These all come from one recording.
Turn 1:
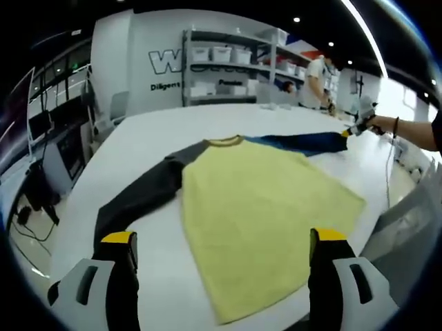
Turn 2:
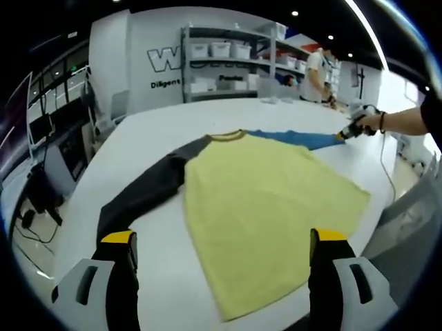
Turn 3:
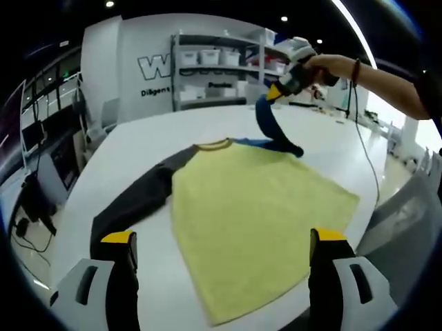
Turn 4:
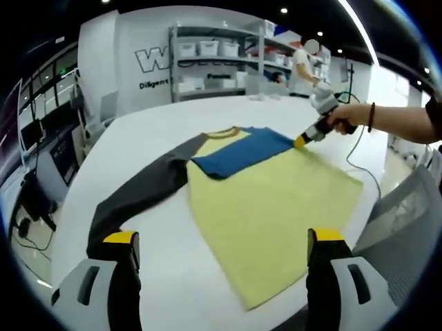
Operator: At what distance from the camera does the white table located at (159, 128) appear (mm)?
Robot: approximately 535 millimeters
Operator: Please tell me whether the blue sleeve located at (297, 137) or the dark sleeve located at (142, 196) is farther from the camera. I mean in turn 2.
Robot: the blue sleeve
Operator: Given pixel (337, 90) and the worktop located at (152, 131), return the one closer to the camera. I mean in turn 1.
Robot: the worktop located at (152, 131)
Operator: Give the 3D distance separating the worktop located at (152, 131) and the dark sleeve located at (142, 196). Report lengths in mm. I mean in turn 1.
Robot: approximately 413 millimeters
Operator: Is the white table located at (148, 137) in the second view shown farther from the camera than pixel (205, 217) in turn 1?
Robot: yes
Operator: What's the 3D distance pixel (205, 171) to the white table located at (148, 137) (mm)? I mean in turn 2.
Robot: approximately 307 millimeters
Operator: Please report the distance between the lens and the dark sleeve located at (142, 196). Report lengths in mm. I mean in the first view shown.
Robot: approximately 234 millimeters
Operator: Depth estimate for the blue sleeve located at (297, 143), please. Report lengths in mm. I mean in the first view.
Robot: approximately 446 millimeters
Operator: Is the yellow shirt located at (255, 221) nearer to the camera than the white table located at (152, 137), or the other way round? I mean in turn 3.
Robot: the yellow shirt
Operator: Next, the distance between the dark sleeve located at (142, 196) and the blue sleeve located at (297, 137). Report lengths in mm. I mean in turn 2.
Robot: approximately 478 millimeters
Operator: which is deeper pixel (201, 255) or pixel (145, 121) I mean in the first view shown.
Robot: pixel (145, 121)
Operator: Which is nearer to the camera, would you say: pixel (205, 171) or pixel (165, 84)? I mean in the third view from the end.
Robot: pixel (205, 171)
